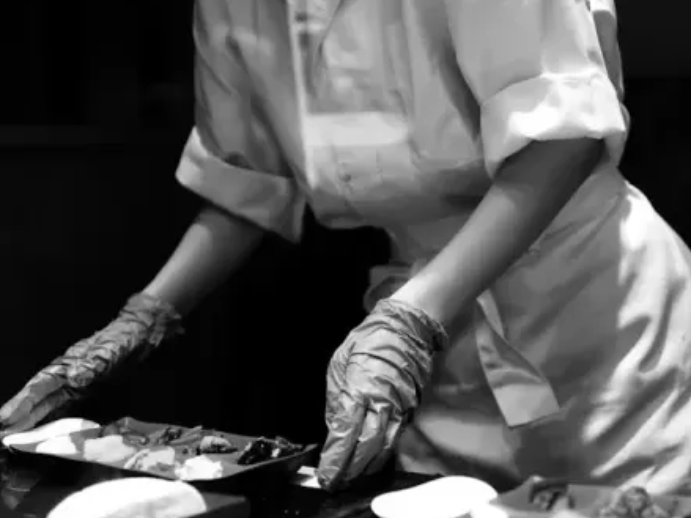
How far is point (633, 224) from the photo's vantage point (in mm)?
1483

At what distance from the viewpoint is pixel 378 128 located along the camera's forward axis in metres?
1.43

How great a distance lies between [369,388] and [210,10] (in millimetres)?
682

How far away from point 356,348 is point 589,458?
1.16 ft

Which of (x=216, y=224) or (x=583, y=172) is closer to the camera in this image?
(x=583, y=172)

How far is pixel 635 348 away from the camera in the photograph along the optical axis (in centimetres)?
143

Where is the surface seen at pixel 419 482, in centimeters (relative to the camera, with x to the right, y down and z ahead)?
(7, 21, 112)

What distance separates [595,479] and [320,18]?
24.8 inches

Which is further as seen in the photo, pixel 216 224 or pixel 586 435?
pixel 216 224

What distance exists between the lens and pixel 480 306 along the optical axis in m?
1.42

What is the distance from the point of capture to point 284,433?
2546 mm

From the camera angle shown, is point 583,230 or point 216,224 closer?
point 583,230

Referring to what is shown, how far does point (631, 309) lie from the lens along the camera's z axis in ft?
4.73

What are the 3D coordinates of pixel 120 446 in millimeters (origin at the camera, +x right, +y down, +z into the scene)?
(-228, 190, 1254)

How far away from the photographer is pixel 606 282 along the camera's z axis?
4.76ft

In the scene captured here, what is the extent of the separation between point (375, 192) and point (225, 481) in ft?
1.62

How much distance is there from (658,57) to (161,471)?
178cm

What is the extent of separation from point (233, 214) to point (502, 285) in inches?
17.9

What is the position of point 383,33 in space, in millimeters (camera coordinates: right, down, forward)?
(45, -267, 1416)

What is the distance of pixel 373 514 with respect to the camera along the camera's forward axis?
3.17 ft

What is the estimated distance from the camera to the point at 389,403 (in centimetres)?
119
